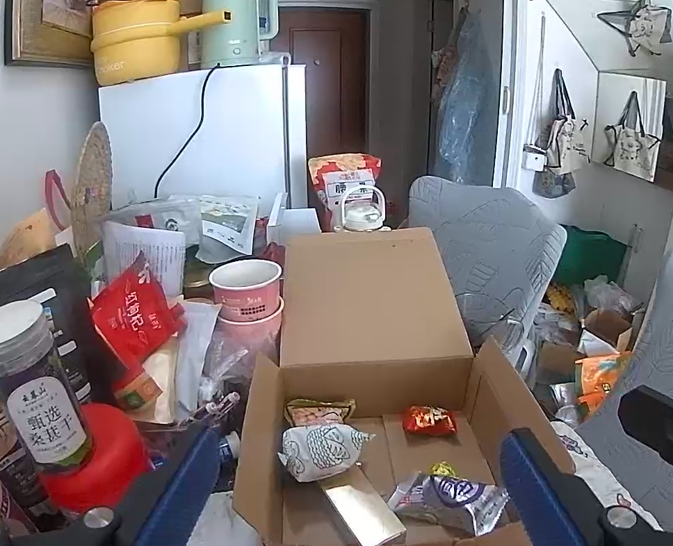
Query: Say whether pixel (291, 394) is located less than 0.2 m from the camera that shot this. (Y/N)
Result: N.
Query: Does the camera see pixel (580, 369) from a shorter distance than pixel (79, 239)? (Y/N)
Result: N.
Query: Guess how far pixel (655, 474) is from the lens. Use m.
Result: 0.517
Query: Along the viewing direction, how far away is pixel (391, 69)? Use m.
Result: 3.258
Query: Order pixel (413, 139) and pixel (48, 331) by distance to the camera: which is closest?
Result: pixel (48, 331)
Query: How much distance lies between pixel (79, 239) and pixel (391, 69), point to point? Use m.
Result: 3.272
